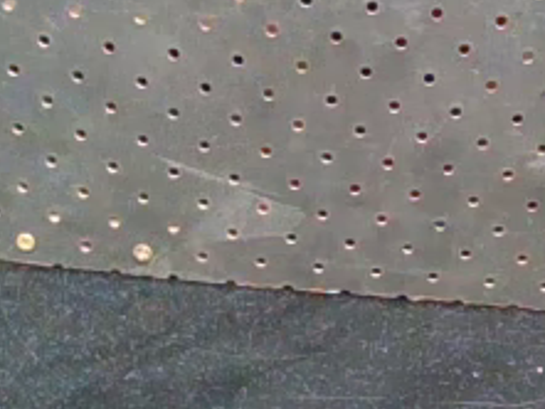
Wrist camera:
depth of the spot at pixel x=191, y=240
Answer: 37.2 centimetres
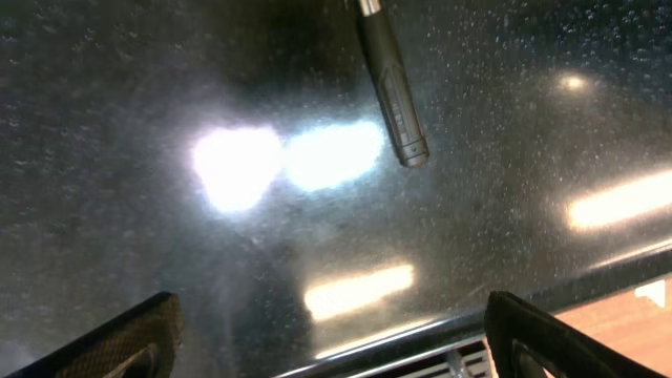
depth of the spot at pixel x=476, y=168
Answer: 20.8 centimetres
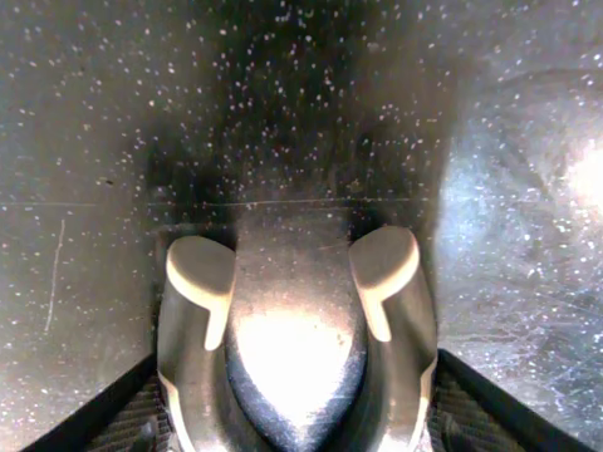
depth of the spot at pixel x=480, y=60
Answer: 6.9 centimetres
